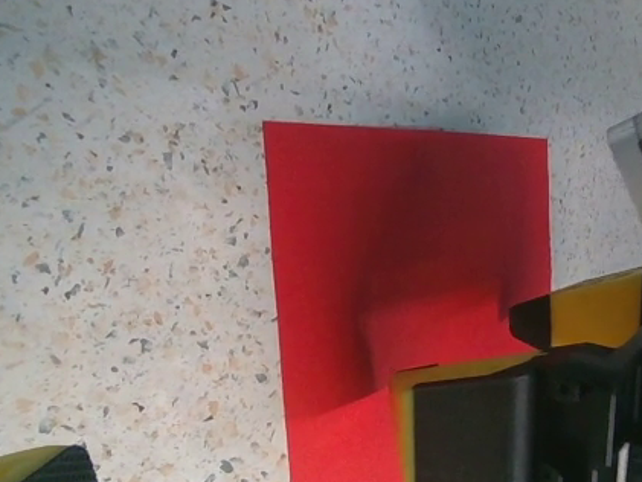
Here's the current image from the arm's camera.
what depth is the point at (574, 247) at
No need to be exact.
=> Around 342 mm.
What depth does the camera see the point at (14, 234) at? No need to be exact.
=> The camera is 130 mm from the point at (14, 234).
Depth estimate for the point at (632, 40), please. No need to be exact.
=> Its depth is about 411 mm.
